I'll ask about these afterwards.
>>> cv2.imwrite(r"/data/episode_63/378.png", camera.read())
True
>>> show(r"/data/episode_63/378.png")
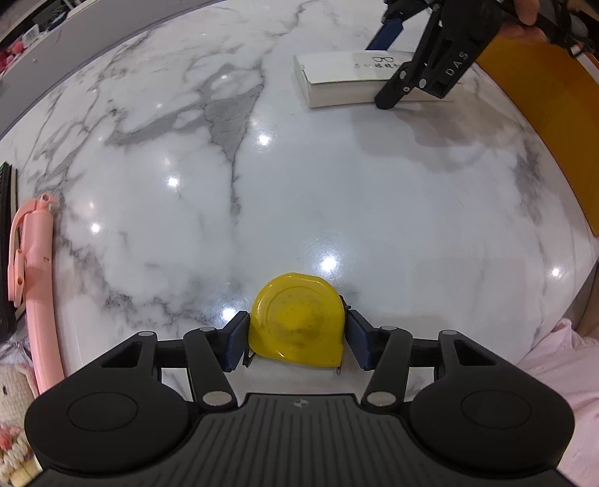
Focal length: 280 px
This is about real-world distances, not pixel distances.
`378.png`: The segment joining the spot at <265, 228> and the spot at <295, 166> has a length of 1.9 inches.
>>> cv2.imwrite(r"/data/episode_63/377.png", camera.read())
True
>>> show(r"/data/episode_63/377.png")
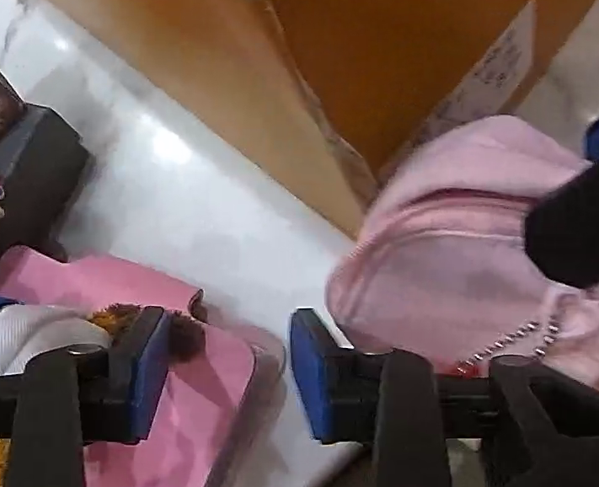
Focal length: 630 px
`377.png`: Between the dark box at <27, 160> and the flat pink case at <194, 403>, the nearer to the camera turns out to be the flat pink case.
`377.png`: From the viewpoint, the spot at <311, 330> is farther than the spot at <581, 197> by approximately 1.5 inches.
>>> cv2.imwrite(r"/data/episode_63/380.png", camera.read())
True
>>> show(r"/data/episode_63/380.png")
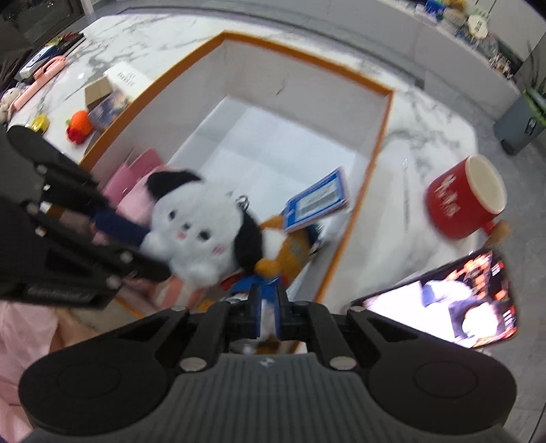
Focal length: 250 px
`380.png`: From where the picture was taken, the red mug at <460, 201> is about 9.0 inches away.
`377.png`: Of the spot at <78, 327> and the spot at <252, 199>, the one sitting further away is the spot at <252, 199>.
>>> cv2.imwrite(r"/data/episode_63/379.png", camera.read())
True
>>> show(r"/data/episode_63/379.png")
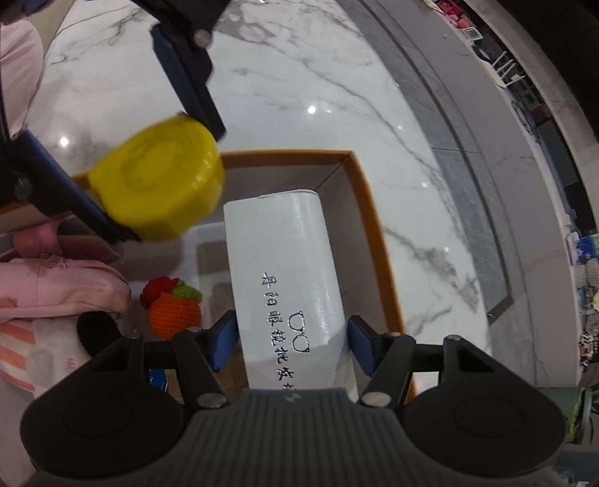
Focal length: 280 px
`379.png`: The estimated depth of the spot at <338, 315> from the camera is 4.6 inches.
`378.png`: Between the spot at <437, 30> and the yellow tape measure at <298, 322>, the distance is 7.3 inches.
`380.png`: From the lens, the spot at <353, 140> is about 11.8 inches away.
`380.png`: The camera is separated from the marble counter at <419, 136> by 13.6 inches.
